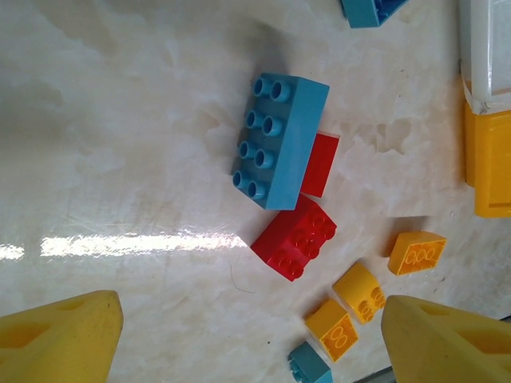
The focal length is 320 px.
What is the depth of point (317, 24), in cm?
16.6
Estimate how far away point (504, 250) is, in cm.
46.4
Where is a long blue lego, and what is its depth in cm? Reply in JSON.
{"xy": [279, 140], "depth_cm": 14.6}
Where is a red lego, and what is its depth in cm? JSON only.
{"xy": [295, 238], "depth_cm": 19.0}
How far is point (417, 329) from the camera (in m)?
0.076
